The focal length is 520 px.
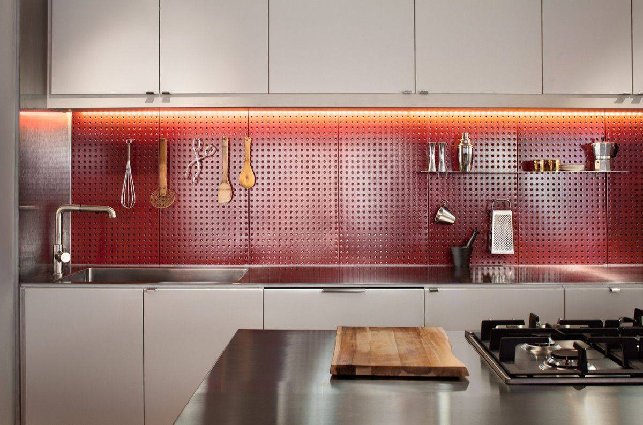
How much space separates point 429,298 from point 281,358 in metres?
1.37

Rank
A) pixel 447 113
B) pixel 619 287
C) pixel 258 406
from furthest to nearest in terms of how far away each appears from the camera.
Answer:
1. pixel 447 113
2. pixel 619 287
3. pixel 258 406

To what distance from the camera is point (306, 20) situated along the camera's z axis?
2764mm

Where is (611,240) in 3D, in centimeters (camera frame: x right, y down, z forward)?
(173, 16, 310)

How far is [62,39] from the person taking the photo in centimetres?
277

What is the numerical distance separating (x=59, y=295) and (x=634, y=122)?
330 cm

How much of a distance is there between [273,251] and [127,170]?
99 centimetres

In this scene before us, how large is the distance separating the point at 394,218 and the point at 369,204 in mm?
166

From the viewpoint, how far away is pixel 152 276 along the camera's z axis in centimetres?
303

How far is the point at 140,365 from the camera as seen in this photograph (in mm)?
2508

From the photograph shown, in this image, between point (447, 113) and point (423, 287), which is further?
point (447, 113)

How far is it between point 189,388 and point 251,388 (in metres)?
1.62

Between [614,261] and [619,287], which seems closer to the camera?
[619,287]

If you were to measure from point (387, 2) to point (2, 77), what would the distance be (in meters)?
1.96

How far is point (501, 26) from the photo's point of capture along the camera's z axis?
277 cm

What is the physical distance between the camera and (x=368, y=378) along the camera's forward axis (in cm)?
109

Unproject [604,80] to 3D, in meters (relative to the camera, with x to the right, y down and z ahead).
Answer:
(1.50, -0.70, 2.77)

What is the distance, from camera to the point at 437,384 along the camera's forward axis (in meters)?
1.06

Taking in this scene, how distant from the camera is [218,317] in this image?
2475 mm

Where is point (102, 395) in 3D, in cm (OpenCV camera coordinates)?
(-106, 88, 252)

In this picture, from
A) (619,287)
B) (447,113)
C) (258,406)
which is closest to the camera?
(258,406)

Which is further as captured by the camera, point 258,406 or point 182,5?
point 182,5

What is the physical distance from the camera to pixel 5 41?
252 centimetres
